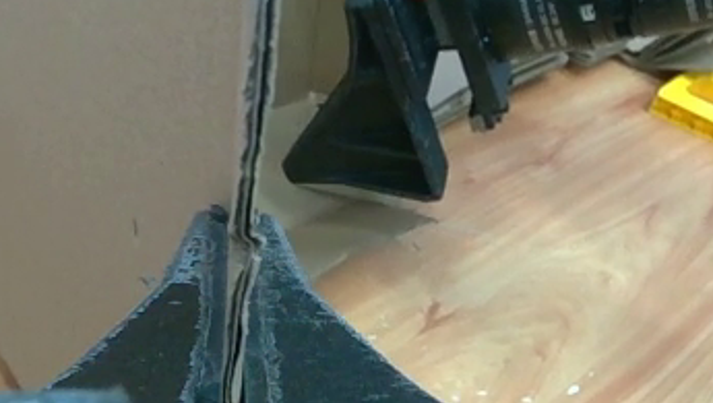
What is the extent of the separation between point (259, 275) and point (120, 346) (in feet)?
0.085

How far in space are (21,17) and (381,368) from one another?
15.6cm

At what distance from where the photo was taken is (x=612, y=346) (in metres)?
0.465

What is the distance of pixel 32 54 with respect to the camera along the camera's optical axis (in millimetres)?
209

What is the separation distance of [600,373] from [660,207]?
0.487 ft

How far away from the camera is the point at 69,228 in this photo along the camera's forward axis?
0.757ft

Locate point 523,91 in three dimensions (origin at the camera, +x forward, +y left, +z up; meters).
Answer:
(0.613, -0.110, 0.074)

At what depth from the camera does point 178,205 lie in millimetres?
179

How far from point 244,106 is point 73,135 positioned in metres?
0.077

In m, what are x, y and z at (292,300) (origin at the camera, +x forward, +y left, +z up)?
(0.104, 0.008, -0.011)

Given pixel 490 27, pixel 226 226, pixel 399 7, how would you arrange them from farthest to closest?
pixel 490 27 → pixel 399 7 → pixel 226 226

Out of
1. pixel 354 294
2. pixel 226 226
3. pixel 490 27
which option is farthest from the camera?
pixel 354 294

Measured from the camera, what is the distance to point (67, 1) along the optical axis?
0.185 meters

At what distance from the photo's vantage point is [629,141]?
1.980ft

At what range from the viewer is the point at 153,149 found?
181 millimetres

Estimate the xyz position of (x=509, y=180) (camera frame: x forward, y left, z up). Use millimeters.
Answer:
(540, -88, 13)

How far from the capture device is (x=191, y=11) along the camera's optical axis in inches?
6.04

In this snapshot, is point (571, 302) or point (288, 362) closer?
point (288, 362)

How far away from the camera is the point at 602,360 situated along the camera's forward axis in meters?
0.457

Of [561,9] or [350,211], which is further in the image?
[350,211]

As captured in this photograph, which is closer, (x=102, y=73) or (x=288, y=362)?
(x=288, y=362)

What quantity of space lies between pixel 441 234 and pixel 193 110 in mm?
336

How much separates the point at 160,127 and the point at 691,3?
0.775ft
